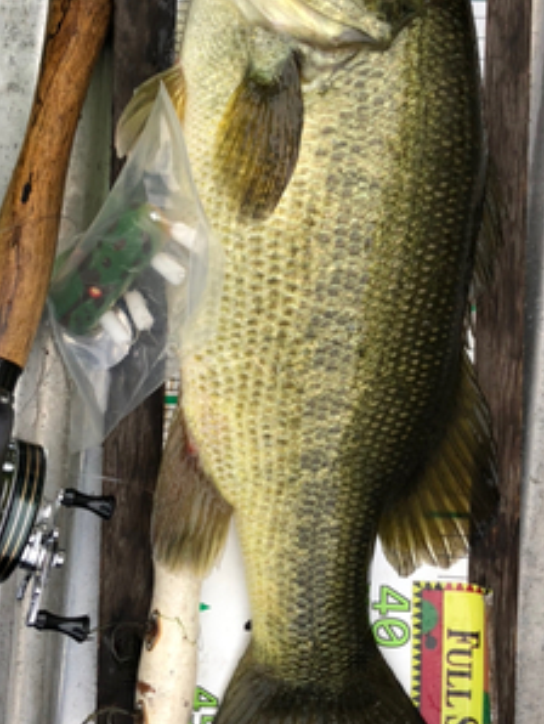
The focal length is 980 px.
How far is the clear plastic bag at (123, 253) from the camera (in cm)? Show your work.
Edges: (180, 125), (73, 437)
Actual size: about 14.5 cm
Apparent size = sqrt((180 - 73)^2 + (437 - 125)^2) = 330 px
Depth = focal length * actual size / apparent size = 980 * 14.5 / 330 = 43.1 cm
